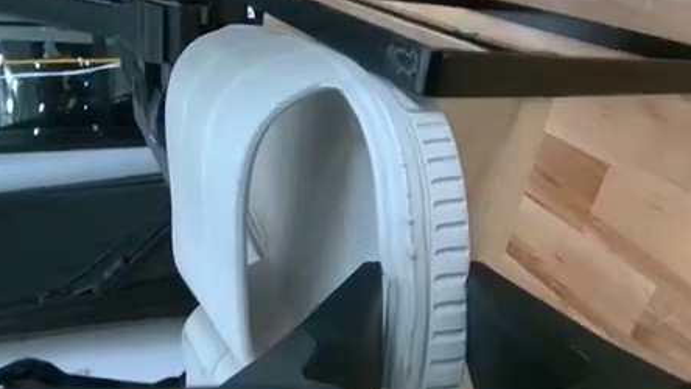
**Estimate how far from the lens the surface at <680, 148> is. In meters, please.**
Estimated at 0.227 meters.

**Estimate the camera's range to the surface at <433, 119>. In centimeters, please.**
Estimated at 11.0 centimeters.

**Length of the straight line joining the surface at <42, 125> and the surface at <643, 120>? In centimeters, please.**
Roughly 395.2 centimeters.

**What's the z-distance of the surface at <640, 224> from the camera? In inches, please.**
Roughly 9.8 inches from the viewpoint.

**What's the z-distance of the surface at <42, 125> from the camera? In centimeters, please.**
The surface at <42, 125> sits about 351.0 centimeters away.

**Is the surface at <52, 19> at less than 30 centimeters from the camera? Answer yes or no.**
no

